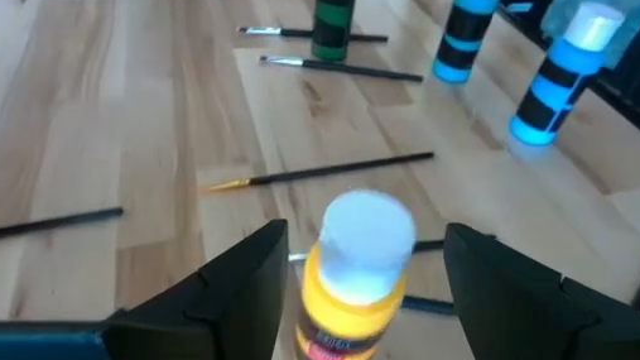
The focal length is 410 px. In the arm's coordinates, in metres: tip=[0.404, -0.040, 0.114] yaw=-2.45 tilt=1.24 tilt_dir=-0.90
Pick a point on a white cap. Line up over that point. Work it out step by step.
White cap: pixel (369, 225)
Where the gripper would land: (370, 250)
Error right in the image ≈ -0.001 m
Error up in the image ≈ 0.008 m
Image right, in the arm's axes = (cos(yaw), sin(yaw)) = (cos(-2.45), sin(-2.45)) = (-0.770, -0.638)
Image up, in the arm's axes = (-sin(yaw), cos(yaw)) = (0.638, -0.770)
Move = error right × image right + error up × image up = -0.001 × (-0.770, -0.638) + 0.008 × (0.638, -0.770) = (0.006, -0.006) m
Target = tip + move = (0.404, -0.040) + (0.006, -0.006) = (0.410, -0.046) m
Distance to move = √(0.006² + (-0.006)²) = 0.008 m
Lined up before the move (within 0.02 m)? 0.008 < 0.02, so yes
